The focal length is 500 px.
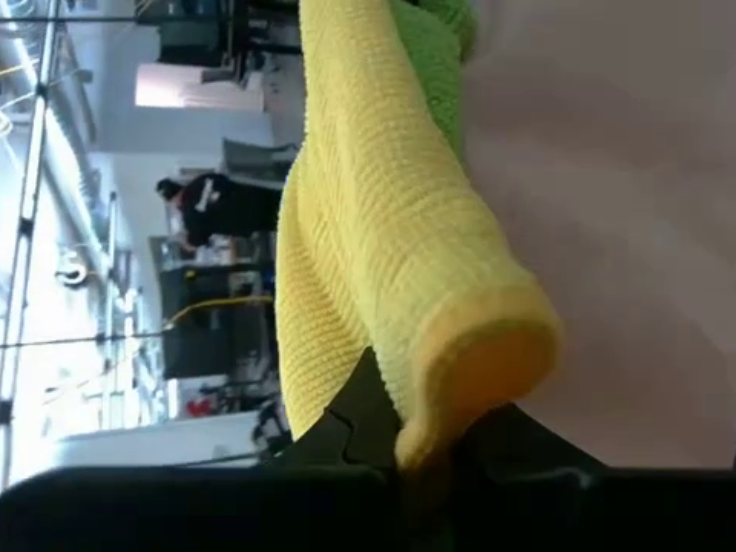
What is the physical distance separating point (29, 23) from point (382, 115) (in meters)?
4.59

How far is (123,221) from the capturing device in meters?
3.74

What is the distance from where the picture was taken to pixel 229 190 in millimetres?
3343

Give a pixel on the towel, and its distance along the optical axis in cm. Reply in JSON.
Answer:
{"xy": [390, 293], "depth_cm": 8.0}

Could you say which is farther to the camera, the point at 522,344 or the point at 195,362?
the point at 195,362

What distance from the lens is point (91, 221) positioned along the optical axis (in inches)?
145.80

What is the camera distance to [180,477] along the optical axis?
1.35 inches

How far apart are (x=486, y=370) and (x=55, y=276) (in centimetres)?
415.5

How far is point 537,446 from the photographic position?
6.1 cm

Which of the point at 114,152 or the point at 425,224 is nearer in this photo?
the point at 425,224

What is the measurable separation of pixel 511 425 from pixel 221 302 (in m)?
2.94

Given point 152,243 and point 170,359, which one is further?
point 152,243

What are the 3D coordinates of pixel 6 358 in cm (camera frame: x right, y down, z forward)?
(-240.0, 54.6, 323.4)

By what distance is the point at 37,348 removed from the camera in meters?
3.34

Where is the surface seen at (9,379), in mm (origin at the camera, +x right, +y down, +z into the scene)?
(-2366, 684, 3214)

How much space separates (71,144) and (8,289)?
44.58 inches

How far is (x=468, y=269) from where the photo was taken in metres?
0.07

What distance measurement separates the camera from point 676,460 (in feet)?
0.57
